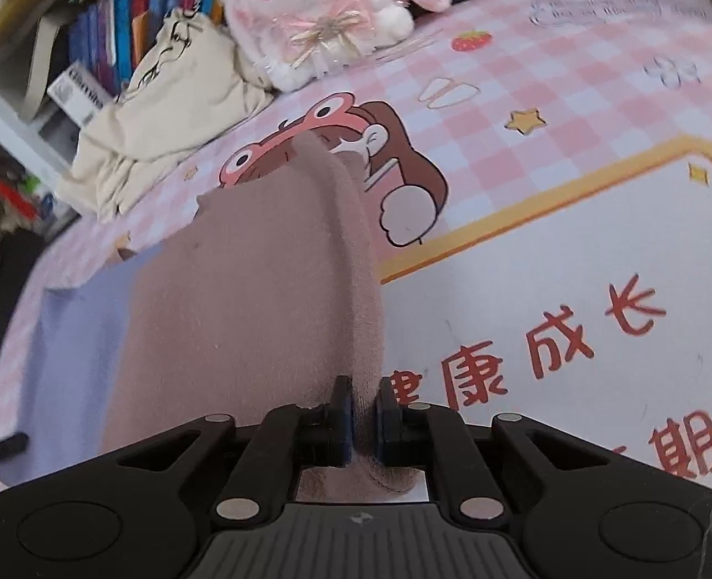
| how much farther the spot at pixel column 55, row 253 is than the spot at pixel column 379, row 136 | 25.3cm |
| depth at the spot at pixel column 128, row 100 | 43.0cm |
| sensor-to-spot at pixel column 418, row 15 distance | 35.6cm |
